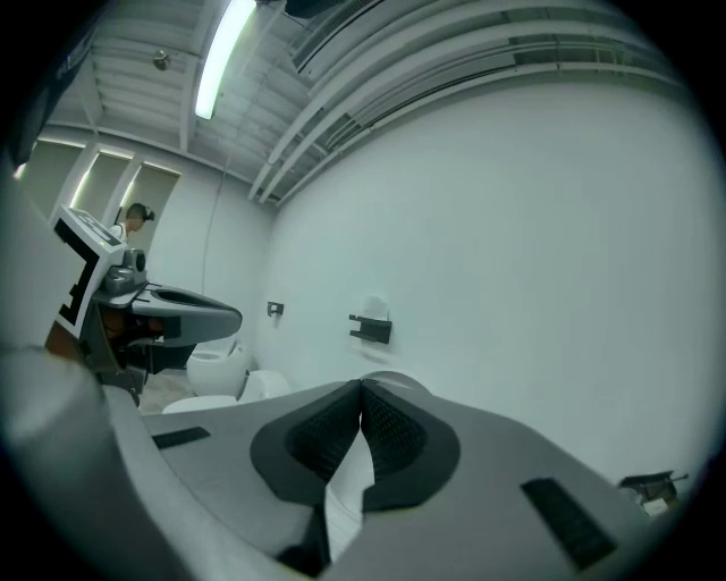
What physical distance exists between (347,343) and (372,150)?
1.428 metres

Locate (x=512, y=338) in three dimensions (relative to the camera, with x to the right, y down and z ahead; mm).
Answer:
(456, 143, 413)

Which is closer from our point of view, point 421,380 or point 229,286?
point 421,380

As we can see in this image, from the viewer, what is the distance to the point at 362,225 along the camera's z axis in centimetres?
99.0

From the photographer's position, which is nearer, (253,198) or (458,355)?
(458,355)

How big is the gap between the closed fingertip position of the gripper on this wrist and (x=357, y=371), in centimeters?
75.3

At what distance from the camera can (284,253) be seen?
1.780 meters

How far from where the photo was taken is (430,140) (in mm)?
770

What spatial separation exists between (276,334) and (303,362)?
58.7 cm

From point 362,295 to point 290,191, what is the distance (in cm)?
206.7

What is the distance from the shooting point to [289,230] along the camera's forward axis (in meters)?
1.832

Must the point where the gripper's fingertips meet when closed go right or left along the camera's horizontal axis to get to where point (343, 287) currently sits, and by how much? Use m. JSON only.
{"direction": "left", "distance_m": 0.107}

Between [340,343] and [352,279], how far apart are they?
355 mm

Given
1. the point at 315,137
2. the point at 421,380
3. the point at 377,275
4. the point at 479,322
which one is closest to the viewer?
the point at 421,380

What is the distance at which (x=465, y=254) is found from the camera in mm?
565

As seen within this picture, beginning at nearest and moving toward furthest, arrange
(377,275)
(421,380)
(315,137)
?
(421,380) < (377,275) < (315,137)

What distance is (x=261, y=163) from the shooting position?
1.821m

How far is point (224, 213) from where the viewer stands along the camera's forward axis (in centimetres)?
191.1

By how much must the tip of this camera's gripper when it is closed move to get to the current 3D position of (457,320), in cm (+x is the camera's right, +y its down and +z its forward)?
(33.6, 4.7, 43.5)

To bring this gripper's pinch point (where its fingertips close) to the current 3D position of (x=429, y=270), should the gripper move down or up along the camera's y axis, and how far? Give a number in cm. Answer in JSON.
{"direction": "up", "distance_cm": 13.8}

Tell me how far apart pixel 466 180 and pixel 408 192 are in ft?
0.972

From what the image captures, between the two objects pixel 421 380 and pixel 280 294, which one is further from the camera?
pixel 280 294

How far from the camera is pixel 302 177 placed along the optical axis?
204.6cm

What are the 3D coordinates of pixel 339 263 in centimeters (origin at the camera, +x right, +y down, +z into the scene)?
(-14.5, -17.6, 105.6)

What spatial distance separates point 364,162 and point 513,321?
139.6 cm

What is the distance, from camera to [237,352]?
1.454 metres

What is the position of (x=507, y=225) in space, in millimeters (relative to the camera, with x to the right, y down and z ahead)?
(512, -235, 473)
